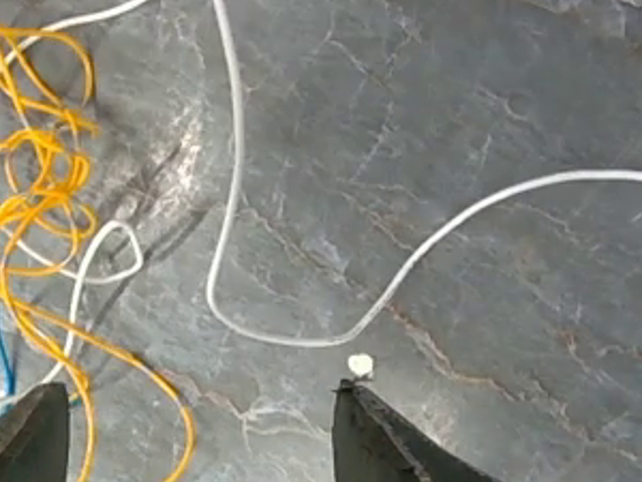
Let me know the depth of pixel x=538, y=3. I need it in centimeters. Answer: 19.4 cm.
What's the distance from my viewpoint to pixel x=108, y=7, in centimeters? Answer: 21.9 cm.
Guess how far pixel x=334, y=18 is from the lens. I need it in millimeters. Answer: 205 mm.
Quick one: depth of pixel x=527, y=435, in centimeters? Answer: 20.6 cm.
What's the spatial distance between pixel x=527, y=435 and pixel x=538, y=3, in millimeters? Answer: 100 mm.
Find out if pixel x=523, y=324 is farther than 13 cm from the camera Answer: Yep.
